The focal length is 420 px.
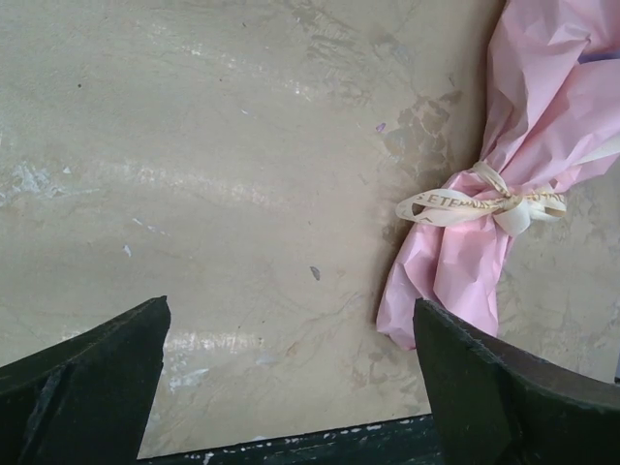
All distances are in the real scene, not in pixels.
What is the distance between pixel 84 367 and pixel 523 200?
0.371 meters

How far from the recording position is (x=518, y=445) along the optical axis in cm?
7.3

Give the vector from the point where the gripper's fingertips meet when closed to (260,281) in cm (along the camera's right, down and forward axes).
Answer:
(-3.2, 1.2, 17.1)

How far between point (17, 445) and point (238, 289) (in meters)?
0.241

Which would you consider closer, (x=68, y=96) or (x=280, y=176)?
(x=68, y=96)

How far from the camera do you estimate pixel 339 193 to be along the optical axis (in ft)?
1.151

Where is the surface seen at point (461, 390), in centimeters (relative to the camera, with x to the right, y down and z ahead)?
(3.7, 3.9, 10.0)

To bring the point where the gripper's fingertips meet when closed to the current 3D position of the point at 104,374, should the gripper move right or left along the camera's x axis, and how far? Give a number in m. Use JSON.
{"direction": "left", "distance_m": 0.042}

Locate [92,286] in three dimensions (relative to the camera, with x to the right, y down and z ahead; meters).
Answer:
(-0.135, 0.033, 0.257)

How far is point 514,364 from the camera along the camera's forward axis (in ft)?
0.277

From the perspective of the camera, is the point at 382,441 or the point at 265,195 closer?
the point at 265,195

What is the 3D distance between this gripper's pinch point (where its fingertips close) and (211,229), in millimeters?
162

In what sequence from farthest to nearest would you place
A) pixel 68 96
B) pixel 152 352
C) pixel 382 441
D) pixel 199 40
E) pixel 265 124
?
pixel 382 441 > pixel 265 124 > pixel 199 40 > pixel 68 96 > pixel 152 352

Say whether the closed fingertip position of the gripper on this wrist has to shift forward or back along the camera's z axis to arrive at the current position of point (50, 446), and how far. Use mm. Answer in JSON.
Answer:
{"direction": "back", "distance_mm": 70}

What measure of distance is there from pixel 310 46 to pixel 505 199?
21.5cm

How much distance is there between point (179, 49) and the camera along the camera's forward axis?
10.62 inches

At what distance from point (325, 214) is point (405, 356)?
0.177 meters

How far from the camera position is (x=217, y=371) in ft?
1.010

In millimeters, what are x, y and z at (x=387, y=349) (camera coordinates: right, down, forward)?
(74, 113, 401)

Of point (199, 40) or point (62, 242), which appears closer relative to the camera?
point (62, 242)

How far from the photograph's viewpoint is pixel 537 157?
369 mm

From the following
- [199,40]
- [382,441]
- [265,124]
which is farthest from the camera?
[382,441]

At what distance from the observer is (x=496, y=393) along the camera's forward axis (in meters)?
0.081

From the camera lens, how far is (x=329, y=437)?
1.217ft

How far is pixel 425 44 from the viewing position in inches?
15.21

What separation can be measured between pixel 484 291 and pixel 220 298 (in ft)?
0.721

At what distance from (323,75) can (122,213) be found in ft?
0.603
